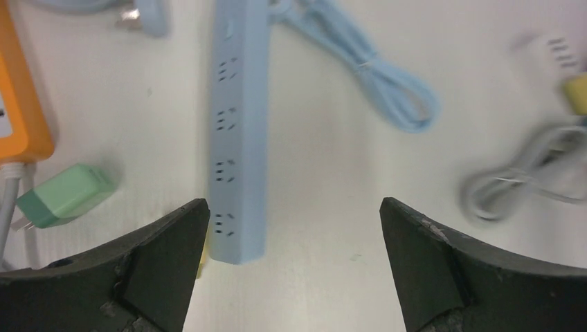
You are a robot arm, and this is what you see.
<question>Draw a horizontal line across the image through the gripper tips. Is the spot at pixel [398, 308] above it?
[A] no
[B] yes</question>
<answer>A</answer>
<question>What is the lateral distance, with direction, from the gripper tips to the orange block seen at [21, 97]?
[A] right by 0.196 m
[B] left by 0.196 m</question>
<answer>B</answer>
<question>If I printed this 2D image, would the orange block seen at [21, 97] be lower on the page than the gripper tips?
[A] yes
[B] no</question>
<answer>B</answer>
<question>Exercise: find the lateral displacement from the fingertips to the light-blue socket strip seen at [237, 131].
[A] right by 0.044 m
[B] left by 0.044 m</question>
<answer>B</answer>
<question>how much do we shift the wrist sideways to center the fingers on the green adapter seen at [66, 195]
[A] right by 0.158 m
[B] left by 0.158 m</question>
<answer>B</answer>
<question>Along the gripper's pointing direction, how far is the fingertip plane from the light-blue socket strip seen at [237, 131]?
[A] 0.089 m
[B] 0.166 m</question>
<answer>A</answer>
